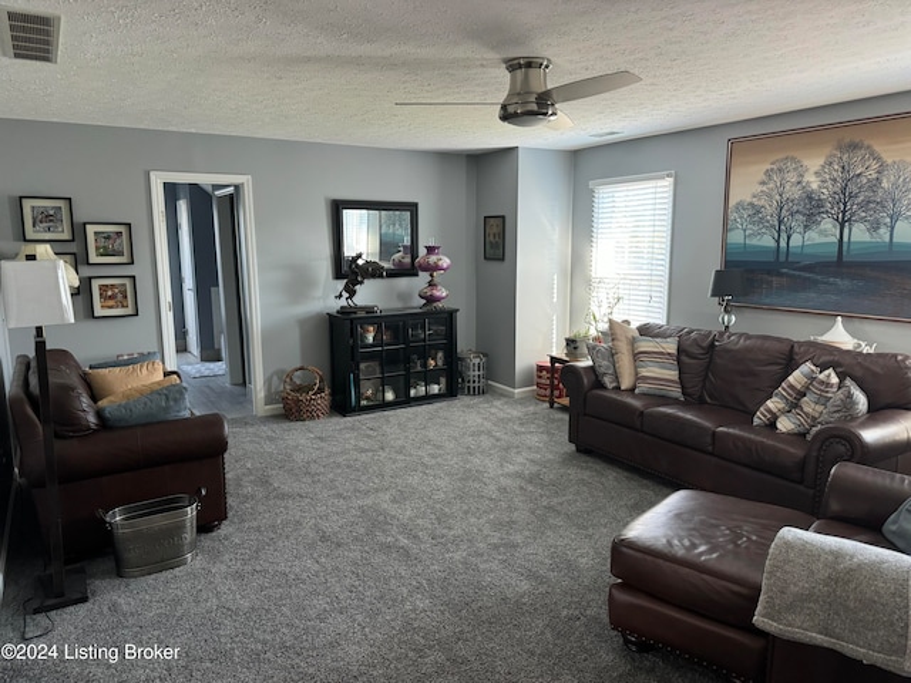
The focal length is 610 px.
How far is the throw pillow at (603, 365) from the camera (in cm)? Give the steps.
Edge pixels: (598, 342), (607, 389)
Real size: about 35.3 cm
Size in pixels = sqrt((607 - 598)^2 + (389 - 342)^2) = 48 px
Depth = focal length * real size / size in pixels = 610 * 35.3 / 48 = 448.6 cm
